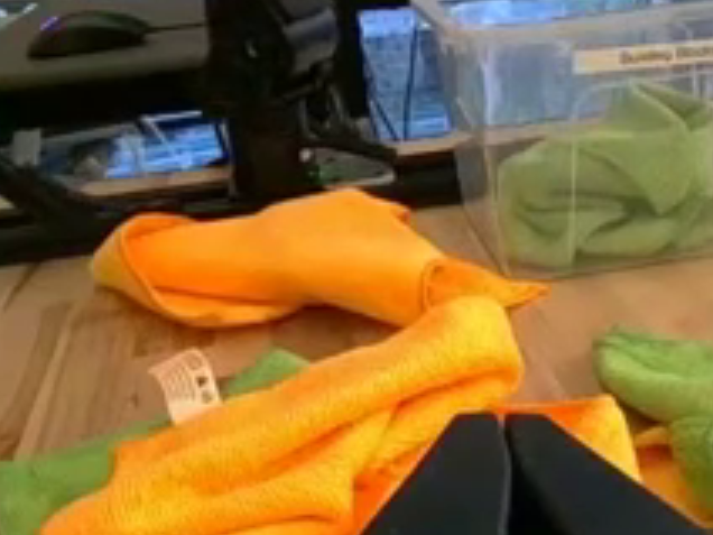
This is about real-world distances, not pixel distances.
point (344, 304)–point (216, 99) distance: 21 centimeters.
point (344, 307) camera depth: 62 centimeters.
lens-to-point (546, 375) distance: 52 centimeters.
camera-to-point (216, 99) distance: 73 centimeters.
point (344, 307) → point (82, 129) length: 61 centimeters.
